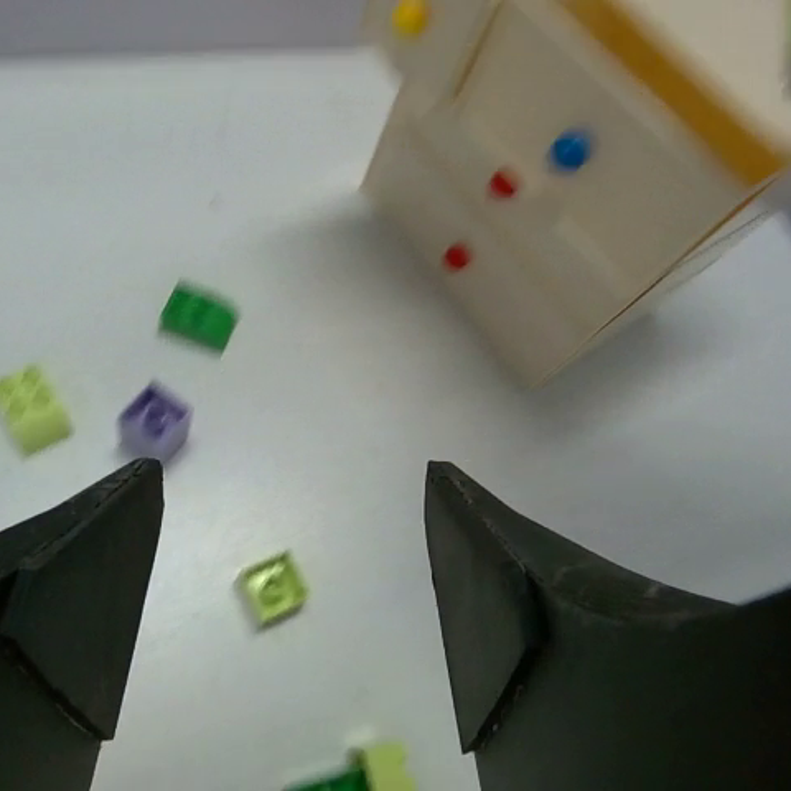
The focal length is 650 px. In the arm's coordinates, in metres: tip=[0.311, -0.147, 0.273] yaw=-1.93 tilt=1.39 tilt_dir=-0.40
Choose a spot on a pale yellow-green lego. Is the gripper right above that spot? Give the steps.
Pale yellow-green lego: pixel (35, 419)
Going straight down, the gripper lands at: (199, 640)
Error right in the image ≈ -0.111 m
Error up in the image ≈ 0.119 m
Image right, in the arm's axes = (cos(yaw), sin(yaw)) = (cos(-1.93), sin(-1.93)) = (-0.352, -0.936)
Image up, in the arm's axes = (-sin(yaw), cos(yaw)) = (0.936, -0.352)
Move = error right × image right + error up × image up = -0.111 × (-0.352, -0.936) + 0.119 × (0.936, -0.352) = (0.150, 0.062) m
New position = tip + move = (0.311, -0.147) + (0.150, 0.062) = (0.461, -0.085) m
Distance to move = √(0.150² + 0.062²) = 0.162 m
Lined up (within 0.02 m)? 0.162 ≥ 0.02, so no
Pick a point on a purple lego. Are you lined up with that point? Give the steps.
Purple lego: pixel (155, 421)
Going straight down, the gripper lands at: (199, 640)
Error right in the image ≈ -0.040 m
Error up in the image ≈ 0.117 m
Image right, in the arm's axes = (cos(yaw), sin(yaw)) = (cos(-1.93), sin(-1.93)) = (-0.352, -0.936)
Image up, in the arm's axes = (-sin(yaw), cos(yaw)) = (0.936, -0.352)
Move = error right × image right + error up × image up = -0.040 × (-0.352, -0.936) + 0.117 × (0.936, -0.352) = (0.124, -0.004) m
New position = tip + move = (0.311, -0.147) + (0.124, -0.004) = (0.435, -0.151) m
Distance to move = √(0.124² + (-0.004)²) = 0.124 m
Lined up (within 0.02 m)? 0.124 ≥ 0.02, so no
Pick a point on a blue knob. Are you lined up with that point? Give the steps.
Blue knob: pixel (569, 152)
Going straight down, the gripper lands at: (199, 640)
Error right in the image ≈ 0.147 m
Error up in the image ≈ 0.207 m
Image right, in the arm's axes = (cos(yaw), sin(yaw)) = (cos(-1.93), sin(-1.93)) = (-0.352, -0.936)
Image up, in the arm's axes = (-sin(yaw), cos(yaw)) = (0.936, -0.352)
Move = error right × image right + error up × image up = 0.147 × (-0.352, -0.936) + 0.207 × (0.936, -0.352) = (0.142, -0.210) m
New position = tip + move = (0.311, -0.147) + (0.142, -0.210) = (0.453, -0.357) m
Distance to move = √(0.142² + (-0.210)²) = 0.254 m
Lined up (within 0.02 m)? 0.254 ≥ 0.02, so no
